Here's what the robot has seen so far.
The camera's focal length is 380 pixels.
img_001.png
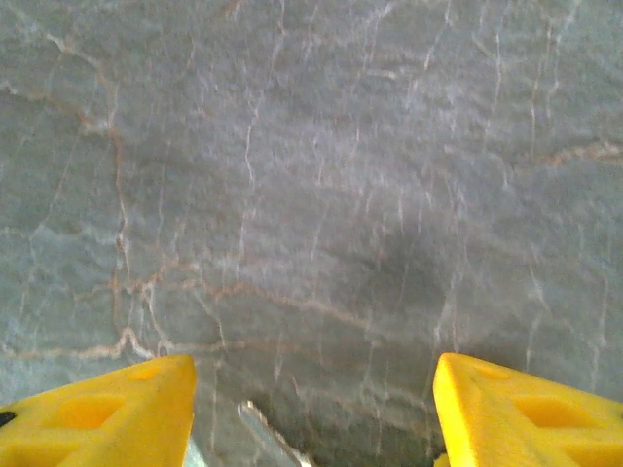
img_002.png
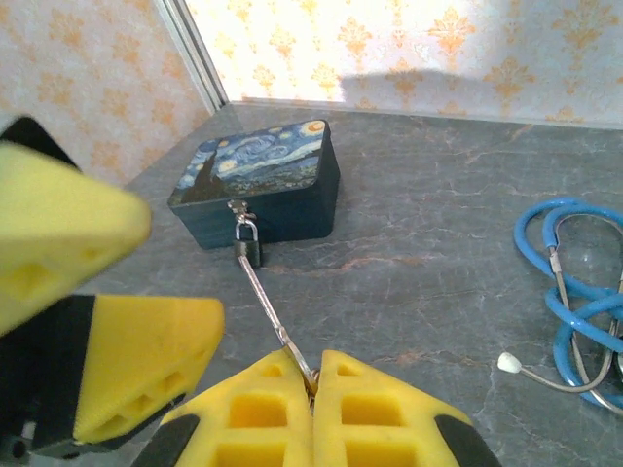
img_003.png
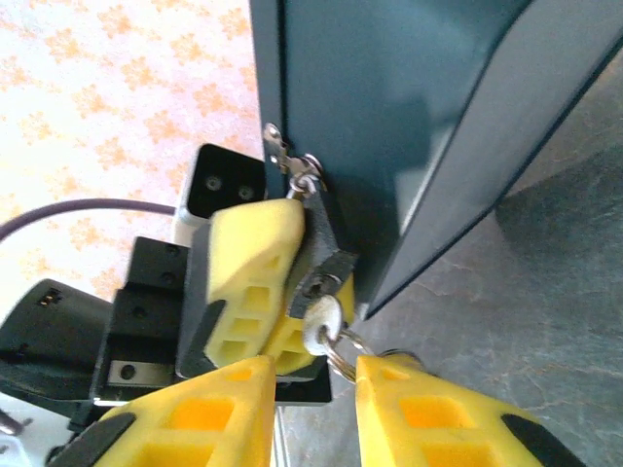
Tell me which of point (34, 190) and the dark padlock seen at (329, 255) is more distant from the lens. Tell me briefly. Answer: point (34, 190)
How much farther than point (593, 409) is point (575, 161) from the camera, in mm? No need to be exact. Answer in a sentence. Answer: It's 46 mm farther away.
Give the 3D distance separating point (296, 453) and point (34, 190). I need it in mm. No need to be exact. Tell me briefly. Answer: Roughly 581 mm in a straight line.
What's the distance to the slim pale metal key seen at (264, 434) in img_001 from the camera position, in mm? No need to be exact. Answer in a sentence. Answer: I'd estimate 100 mm.
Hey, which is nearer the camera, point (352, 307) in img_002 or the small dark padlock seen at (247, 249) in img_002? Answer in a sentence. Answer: I'd say point (352, 307) in img_002.
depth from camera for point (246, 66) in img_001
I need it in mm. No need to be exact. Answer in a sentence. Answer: That's 113 mm.
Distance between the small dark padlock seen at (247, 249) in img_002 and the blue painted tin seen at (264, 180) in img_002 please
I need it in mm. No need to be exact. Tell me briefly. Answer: roughly 75 mm
